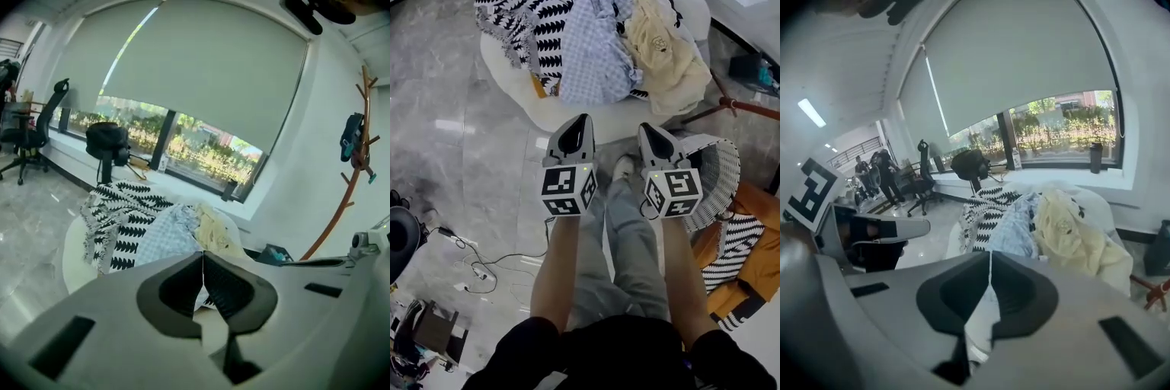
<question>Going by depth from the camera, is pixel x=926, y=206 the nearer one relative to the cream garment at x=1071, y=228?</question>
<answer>No</answer>
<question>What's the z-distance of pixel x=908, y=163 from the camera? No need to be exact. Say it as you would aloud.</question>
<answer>Two hundred seventy centimetres</answer>
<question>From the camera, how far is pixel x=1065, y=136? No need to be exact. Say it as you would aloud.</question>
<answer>Sixty-six centimetres</answer>
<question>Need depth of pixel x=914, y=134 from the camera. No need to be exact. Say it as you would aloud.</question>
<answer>Two hundred twenty-four centimetres</answer>
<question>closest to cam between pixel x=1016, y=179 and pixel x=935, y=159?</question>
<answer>Pixel x=1016, y=179</answer>
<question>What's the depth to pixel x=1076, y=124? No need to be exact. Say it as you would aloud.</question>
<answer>Fifty-six centimetres</answer>
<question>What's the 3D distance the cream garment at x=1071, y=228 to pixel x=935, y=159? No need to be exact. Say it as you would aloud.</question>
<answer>Two hundred thirty-three centimetres</answer>
